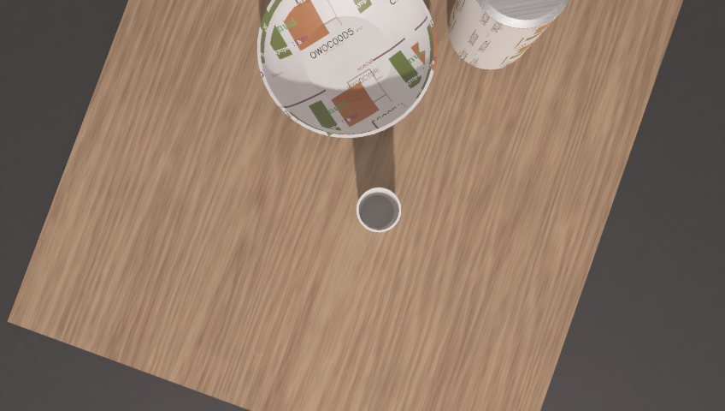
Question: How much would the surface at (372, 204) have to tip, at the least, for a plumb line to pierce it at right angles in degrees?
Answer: 0

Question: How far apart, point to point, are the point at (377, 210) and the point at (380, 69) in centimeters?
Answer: 11.2

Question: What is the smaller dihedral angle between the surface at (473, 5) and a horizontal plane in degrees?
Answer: 90

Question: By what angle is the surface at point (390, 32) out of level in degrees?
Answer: 30

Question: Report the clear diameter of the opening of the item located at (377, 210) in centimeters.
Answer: 2.9

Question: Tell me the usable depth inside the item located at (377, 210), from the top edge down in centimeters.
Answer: 4.8

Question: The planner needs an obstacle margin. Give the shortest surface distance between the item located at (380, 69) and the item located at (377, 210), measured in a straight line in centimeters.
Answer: 4.1

